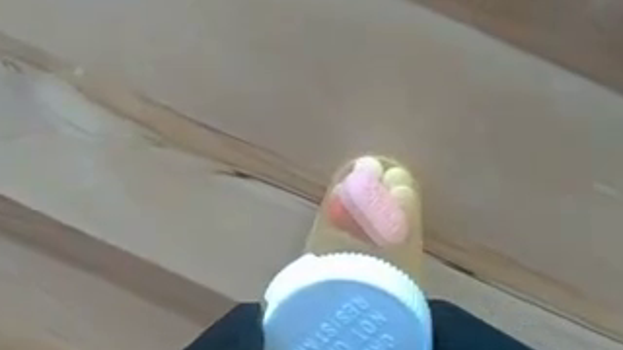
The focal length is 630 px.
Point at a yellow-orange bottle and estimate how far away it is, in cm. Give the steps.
Position in the image: (347, 317)
Endpoints: (268, 292), (420, 280)
Span in pixels = sqrt((420 - 268)**2 + (292 - 280)**2) = 152 px
True span ~ 2.3 cm
Distance = focal length * true span / span in pixels = 630 * 2.3 / 152 = 9.5 cm
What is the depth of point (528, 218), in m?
0.148
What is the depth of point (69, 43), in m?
0.151
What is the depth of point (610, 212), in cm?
14.4
